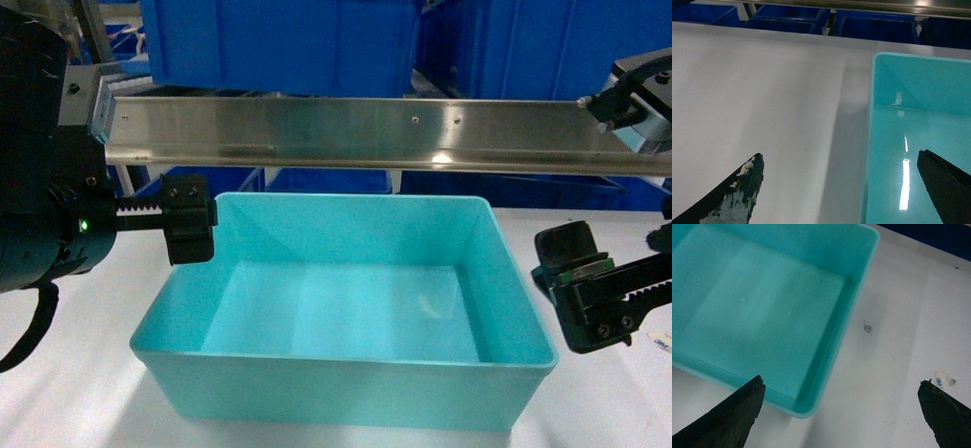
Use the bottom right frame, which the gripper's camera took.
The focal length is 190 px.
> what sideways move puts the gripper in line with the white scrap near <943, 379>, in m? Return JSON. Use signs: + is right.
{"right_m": 0.175}
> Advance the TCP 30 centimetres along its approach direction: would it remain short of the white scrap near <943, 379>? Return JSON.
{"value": false}
